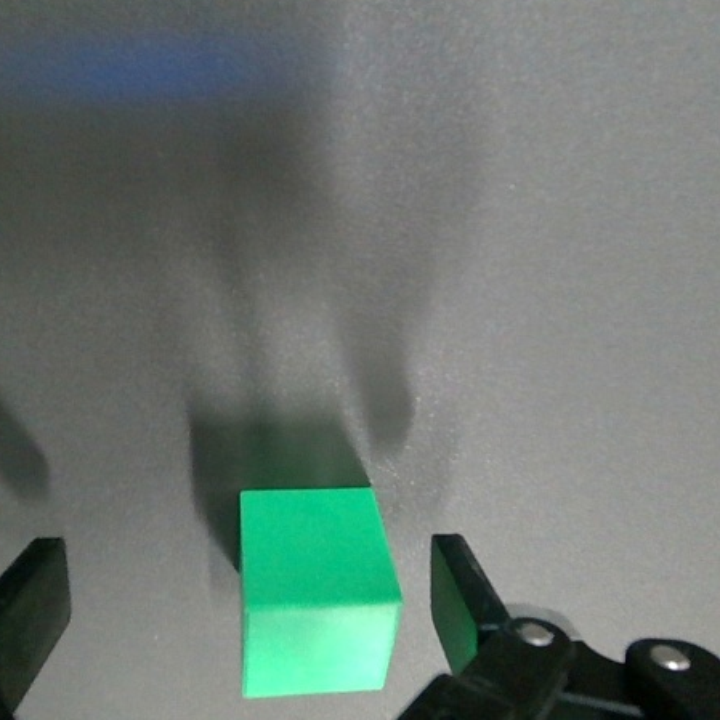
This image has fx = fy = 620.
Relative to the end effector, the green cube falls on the right.
